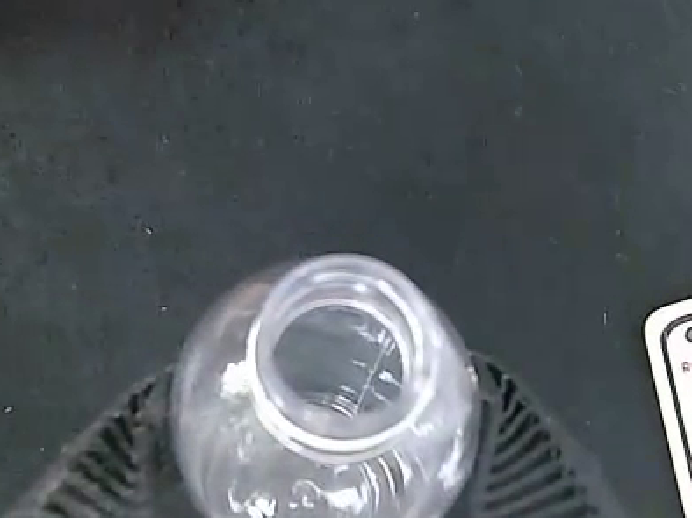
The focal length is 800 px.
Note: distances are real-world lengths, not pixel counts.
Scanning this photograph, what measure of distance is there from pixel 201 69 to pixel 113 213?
0.05 m

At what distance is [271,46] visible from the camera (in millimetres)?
237

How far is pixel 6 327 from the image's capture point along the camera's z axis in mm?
214

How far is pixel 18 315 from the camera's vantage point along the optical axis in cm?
21.5

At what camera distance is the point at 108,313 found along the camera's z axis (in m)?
0.22

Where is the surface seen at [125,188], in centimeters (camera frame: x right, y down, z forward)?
(-6.2, -2.0, 22.4)

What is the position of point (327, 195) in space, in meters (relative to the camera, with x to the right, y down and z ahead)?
(-0.006, -0.019, 0.238)

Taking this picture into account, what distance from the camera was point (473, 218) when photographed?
0.816 feet

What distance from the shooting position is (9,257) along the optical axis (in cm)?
21.5

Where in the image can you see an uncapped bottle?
(324, 445)

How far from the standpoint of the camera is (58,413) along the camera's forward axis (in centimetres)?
21.6

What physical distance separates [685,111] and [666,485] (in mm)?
124

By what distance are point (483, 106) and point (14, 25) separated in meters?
0.14

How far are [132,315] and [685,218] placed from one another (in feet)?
0.59

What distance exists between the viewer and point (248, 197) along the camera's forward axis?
0.761ft
